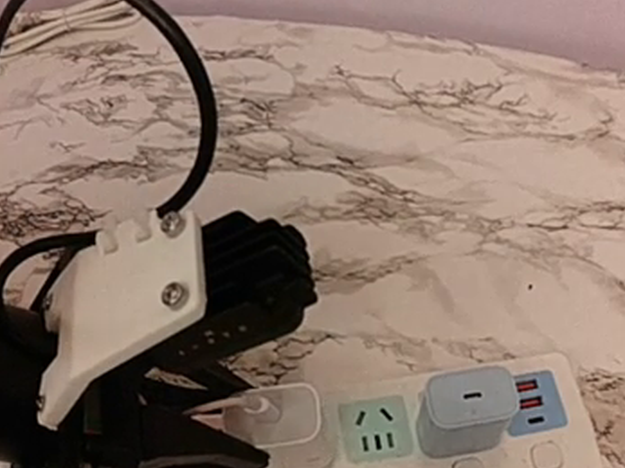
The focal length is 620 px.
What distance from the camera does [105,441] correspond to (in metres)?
0.184

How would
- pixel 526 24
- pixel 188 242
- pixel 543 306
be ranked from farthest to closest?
pixel 526 24 > pixel 543 306 > pixel 188 242

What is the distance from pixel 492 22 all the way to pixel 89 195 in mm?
403

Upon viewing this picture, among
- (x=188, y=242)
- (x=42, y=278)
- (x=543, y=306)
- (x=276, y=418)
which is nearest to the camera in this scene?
(x=188, y=242)

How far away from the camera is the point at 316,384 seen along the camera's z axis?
35.2cm

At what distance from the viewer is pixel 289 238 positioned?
0.174m

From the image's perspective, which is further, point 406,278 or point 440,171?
point 440,171

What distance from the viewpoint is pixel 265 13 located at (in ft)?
2.045

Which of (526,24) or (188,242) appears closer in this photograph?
(188,242)

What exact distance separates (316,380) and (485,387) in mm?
115

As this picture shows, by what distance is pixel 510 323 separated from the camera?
37.1 centimetres

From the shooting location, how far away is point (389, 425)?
0.301 metres

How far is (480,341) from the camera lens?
0.364 metres

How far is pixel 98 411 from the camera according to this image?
7.35 inches

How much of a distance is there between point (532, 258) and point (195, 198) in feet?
0.794

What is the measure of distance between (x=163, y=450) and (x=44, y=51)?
1.792 feet

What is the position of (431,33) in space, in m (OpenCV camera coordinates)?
(0.118, -0.201, 0.594)

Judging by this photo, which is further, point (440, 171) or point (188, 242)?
point (440, 171)

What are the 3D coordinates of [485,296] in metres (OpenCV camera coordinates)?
(0.110, 0.039, 0.385)

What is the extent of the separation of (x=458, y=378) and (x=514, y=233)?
0.176 metres

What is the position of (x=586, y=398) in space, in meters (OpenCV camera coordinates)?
(0.162, 0.095, 0.335)

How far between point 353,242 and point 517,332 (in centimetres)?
12.4

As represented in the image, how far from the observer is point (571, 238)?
1.351ft
